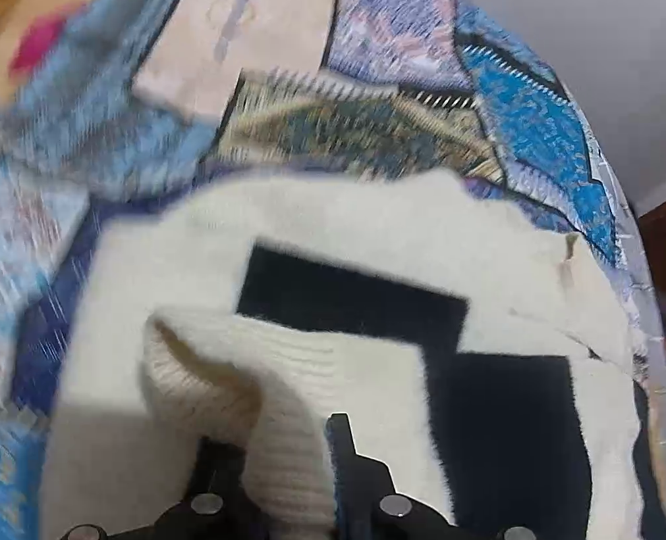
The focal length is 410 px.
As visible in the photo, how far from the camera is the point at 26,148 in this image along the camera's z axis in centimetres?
19.7

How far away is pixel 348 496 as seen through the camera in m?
0.077

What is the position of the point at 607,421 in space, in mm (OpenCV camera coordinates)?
(169, 84, 192)

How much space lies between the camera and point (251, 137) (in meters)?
0.322

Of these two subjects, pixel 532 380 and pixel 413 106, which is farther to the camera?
pixel 413 106

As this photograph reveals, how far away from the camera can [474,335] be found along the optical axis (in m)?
0.188

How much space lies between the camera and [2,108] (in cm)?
19.1

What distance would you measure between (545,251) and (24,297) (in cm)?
31.5

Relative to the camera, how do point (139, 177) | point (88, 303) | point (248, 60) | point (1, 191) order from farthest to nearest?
point (248, 60)
point (139, 177)
point (1, 191)
point (88, 303)

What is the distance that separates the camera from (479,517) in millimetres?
136

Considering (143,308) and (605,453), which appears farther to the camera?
(605,453)

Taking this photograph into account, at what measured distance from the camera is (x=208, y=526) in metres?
0.066

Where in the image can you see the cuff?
(282,389)

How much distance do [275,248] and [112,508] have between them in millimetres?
122

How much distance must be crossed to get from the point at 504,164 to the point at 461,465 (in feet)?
0.893

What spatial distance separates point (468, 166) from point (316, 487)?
0.300m

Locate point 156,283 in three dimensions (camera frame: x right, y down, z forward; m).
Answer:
(-0.070, 0.004, 0.151)

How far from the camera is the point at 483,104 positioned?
0.390 m
